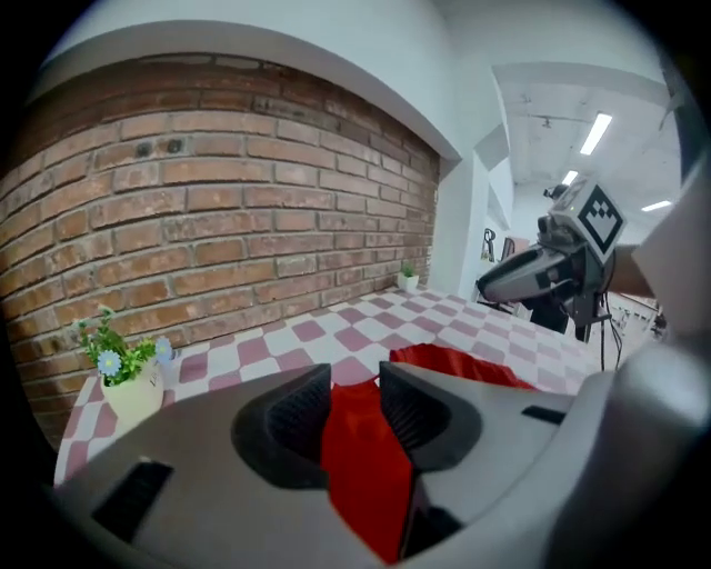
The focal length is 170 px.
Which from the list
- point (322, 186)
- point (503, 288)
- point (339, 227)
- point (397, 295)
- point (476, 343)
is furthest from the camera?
point (397, 295)

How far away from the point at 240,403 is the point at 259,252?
1.226 ft

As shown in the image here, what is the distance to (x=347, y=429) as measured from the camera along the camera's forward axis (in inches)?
7.26

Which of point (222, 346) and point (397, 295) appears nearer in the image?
point (222, 346)

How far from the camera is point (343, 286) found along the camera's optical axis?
562 millimetres

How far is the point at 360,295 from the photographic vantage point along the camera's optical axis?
625mm

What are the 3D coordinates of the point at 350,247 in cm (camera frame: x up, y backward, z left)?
(11.9, -53.5, 1.7)

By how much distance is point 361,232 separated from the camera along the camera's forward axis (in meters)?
0.550

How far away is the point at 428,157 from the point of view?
2.250 ft

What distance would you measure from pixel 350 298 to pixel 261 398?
0.530 metres

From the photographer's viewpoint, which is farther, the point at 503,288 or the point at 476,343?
the point at 476,343

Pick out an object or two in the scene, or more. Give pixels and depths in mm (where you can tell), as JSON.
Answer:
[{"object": "small potted plant", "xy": [126, 377]}, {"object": "brick wall", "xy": [223, 212], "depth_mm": 287}, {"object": "pink-and-white checked tablecloth", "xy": [283, 339], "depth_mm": 369}]

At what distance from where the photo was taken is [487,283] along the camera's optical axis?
175 millimetres

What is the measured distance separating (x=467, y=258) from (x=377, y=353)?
30.89 inches

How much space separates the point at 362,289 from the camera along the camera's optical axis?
624mm

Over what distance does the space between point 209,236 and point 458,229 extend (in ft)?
3.293

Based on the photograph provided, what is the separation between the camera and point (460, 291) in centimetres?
88.0

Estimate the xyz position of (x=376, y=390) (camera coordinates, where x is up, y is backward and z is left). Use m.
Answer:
(-0.176, -0.249, -0.033)
